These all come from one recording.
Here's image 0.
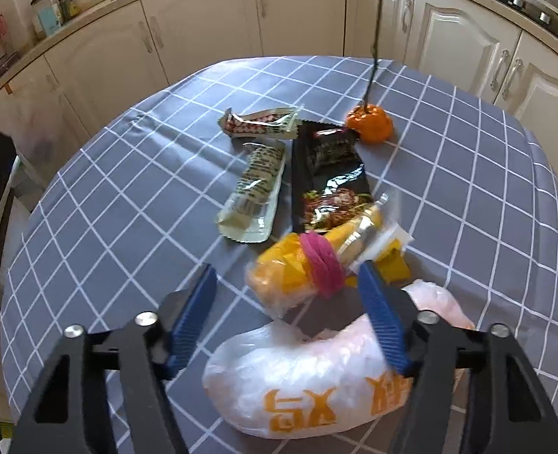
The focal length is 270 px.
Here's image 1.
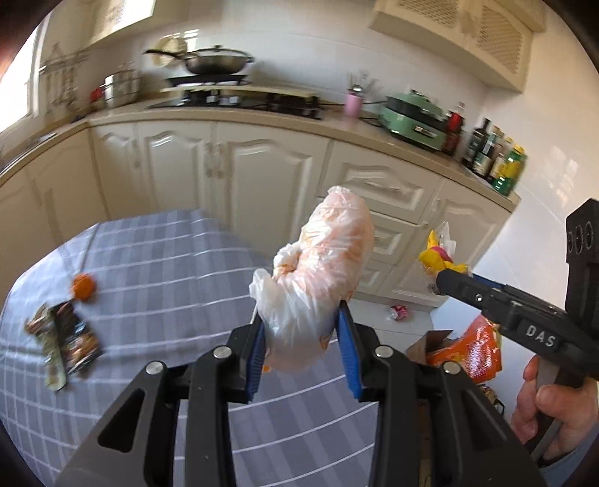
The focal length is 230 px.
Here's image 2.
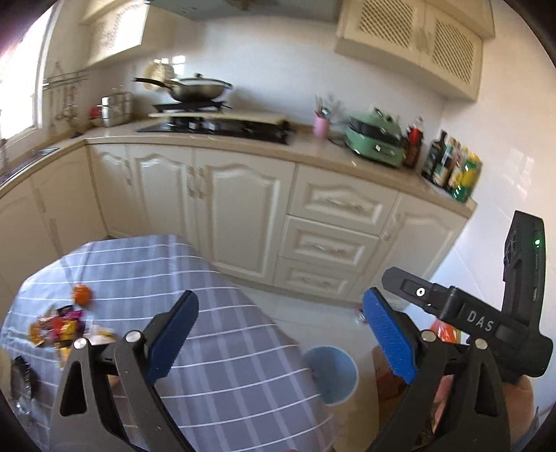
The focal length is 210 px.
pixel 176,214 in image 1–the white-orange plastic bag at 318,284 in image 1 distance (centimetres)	32
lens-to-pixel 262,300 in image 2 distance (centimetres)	114
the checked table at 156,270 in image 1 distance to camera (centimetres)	24
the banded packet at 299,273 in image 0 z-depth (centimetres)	12
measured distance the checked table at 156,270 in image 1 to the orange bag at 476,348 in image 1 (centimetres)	103
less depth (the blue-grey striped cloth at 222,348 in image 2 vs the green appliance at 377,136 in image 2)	blue-grey striped cloth
